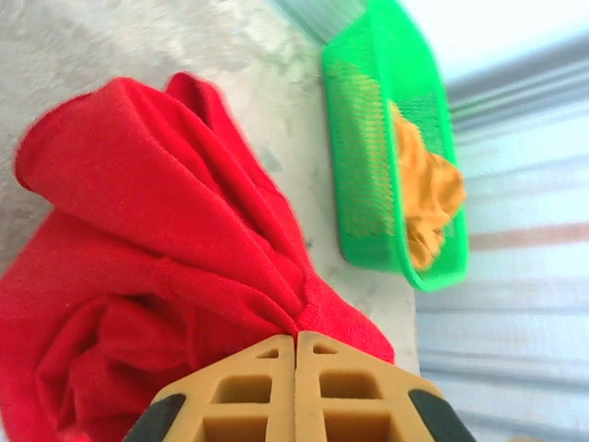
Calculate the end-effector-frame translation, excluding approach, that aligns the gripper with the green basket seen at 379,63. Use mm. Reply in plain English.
Go 94 mm right and 53 mm up.
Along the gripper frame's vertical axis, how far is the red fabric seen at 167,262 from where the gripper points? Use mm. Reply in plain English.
A correction of 11 mm up.
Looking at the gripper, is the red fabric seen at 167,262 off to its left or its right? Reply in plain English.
Left.
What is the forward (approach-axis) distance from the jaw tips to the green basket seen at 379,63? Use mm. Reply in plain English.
Estimated 357 mm.
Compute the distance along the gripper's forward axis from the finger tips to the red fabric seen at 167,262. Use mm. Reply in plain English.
24 mm or so.
